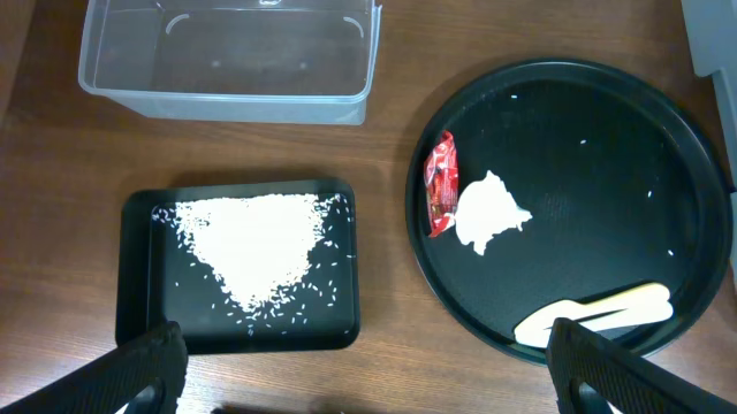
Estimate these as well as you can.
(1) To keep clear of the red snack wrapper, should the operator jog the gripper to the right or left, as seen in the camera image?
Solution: left
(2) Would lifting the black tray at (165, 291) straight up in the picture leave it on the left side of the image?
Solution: yes
